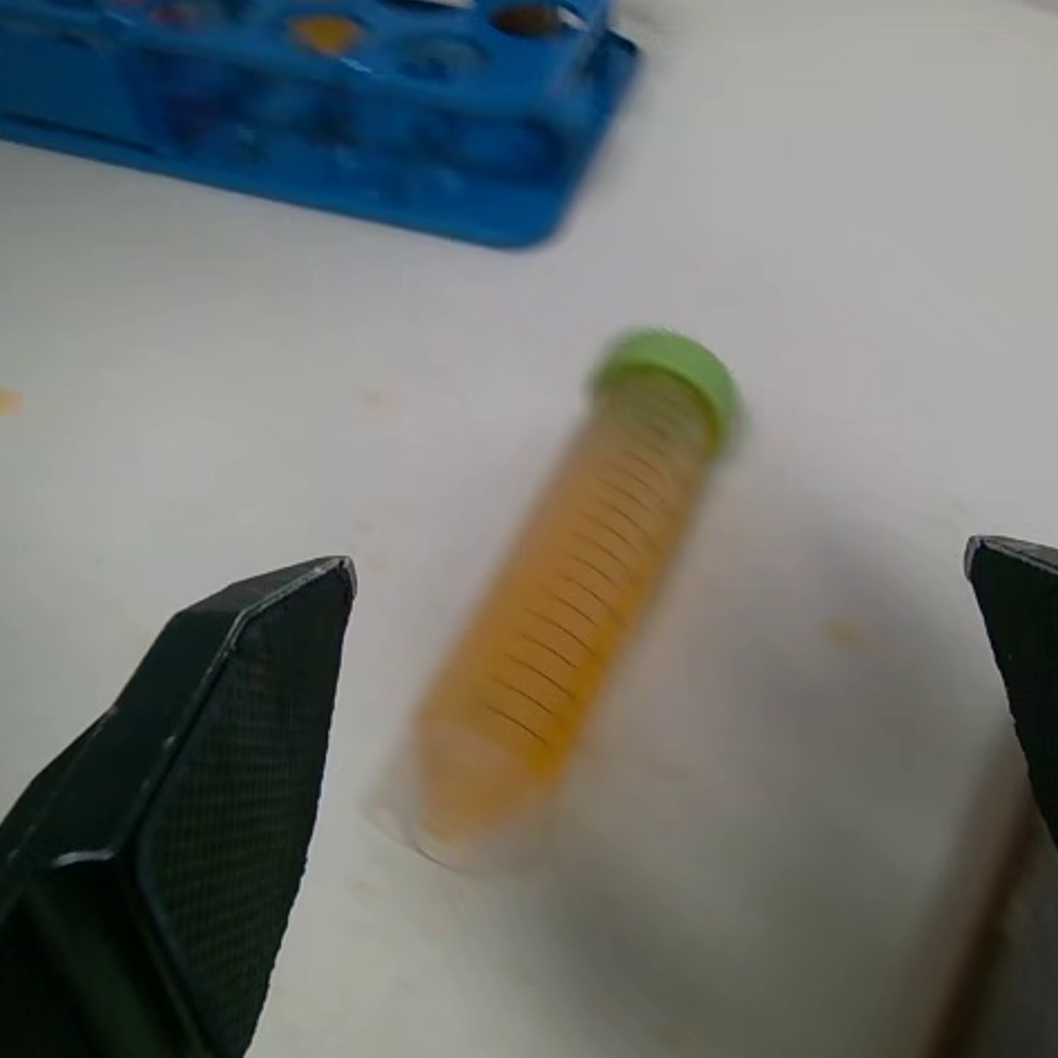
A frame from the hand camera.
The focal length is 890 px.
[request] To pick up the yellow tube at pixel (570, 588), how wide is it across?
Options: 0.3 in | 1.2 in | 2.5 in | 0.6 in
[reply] 1.2 in
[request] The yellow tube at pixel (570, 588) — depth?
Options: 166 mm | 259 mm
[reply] 166 mm
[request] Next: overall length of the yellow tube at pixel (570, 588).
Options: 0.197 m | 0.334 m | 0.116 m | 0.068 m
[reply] 0.116 m
